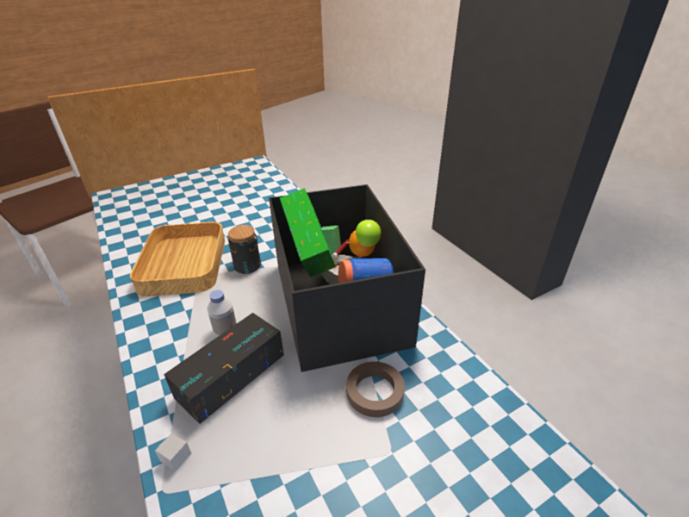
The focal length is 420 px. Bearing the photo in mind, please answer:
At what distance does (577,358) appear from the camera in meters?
1.814

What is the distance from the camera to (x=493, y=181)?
2090 millimetres

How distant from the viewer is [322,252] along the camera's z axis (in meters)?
0.865

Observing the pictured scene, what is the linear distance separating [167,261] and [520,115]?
155.6 centimetres

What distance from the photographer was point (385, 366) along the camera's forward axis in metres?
0.870

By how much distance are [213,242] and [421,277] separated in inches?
28.63

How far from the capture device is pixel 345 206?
112.5 cm

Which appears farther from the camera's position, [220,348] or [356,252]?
[356,252]

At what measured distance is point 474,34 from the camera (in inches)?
75.72

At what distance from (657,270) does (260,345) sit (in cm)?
236.9

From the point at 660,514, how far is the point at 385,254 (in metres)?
1.229

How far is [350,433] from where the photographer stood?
30.57 inches

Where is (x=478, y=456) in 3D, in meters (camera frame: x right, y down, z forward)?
(0.235, 0.347, 0.739)

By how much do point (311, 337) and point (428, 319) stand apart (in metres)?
0.320

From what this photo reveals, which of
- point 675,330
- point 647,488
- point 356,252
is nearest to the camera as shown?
point 356,252

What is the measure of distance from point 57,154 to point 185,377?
199.3 centimetres

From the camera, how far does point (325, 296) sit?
786 millimetres

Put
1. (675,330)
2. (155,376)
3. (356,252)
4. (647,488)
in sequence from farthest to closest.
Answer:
(675,330), (647,488), (356,252), (155,376)

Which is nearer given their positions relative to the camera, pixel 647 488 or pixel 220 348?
pixel 220 348

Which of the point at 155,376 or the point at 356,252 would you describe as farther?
the point at 356,252

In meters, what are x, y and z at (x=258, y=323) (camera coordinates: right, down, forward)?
(-0.183, 0.139, 0.902)

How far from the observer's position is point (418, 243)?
2541 mm

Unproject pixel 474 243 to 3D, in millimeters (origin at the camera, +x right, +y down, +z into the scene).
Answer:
(727, -84, 2351)
